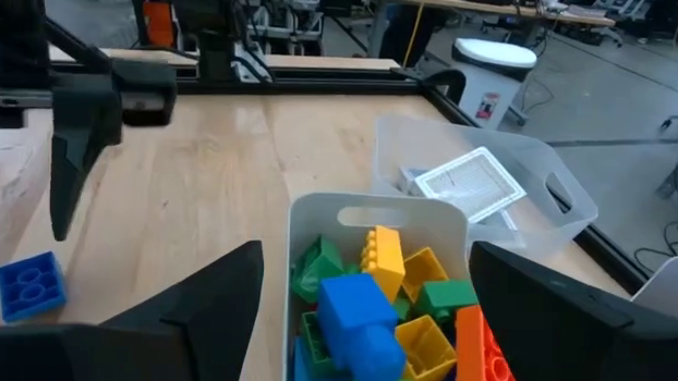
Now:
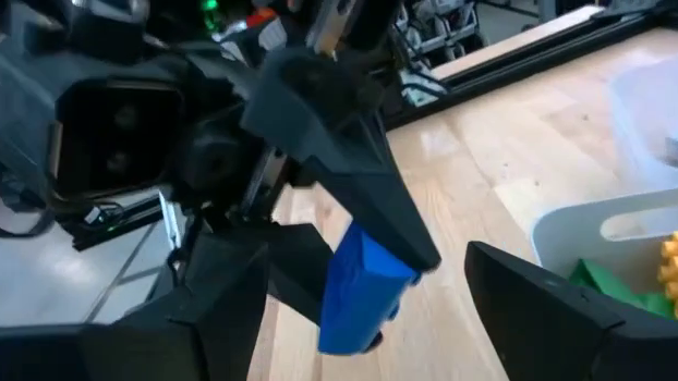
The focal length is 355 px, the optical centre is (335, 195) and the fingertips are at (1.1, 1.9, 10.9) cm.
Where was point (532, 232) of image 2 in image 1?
[291, 207]
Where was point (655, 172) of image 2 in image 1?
[381, 188]
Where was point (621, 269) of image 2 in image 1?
[342, 245]
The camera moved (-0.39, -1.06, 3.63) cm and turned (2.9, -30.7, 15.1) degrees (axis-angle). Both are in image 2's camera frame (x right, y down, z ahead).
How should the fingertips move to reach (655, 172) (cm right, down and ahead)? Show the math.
Match in image 1: (381, 188)
Lens distortion: too large to triangulate
Depth by eye ≈ 20.5 cm
Right of the camera ≈ 18.7 cm
Down from the camera ≈ -1.4 cm
From the fingertips = (right, down, depth) - fingertips = (18.7, -1.4, 20.5) - (1.1, 1.9, 10.9) = (17.6, -3.3, 9.6) cm
Would the fingertips close on that exact spot? no
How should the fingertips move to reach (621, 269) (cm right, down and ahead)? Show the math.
Match in image 1: (342, 245)
Lens distortion: small
Without the rotation = (342, 245) rotated by (-2.9, 30.7, -15.1) degrees = (574, 242)
Shift in x = 574 - 621 = -47 px
Pixels from centre = 574 - 335 = 239 px
Depth = (focal length × move right - pixels from centre × move ahead) / shift = (355 × (-0.39) - 239 × 3.63) / (-47) = (-138.45 - 867.57) / (-47) = -1006.02 / (-47) = 21.4 cm
Right of the camera ≈ 17.5 cm
Down from the camera ≈ 4.5 cm
From the fingertips = (right, down, depth) - fingertips = (17.5, 4.5, 21.4) - (1.1, 1.9, 10.9) = (16.4, 2.6, 10.5) cm
Would the fingertips close on that exact spot? no
